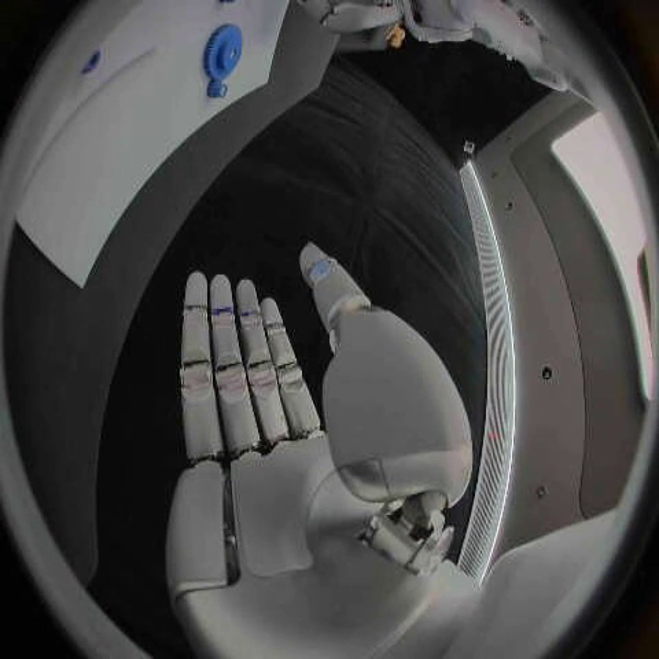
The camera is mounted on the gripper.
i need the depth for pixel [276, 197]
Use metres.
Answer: 0.644 m.
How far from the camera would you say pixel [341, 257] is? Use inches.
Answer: 27.7 in.
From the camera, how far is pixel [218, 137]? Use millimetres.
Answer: 209 mm.
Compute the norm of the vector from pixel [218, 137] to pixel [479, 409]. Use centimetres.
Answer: 157.4 cm.
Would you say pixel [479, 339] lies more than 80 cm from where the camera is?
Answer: Yes.
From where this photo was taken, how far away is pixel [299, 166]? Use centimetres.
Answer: 72.5 cm.
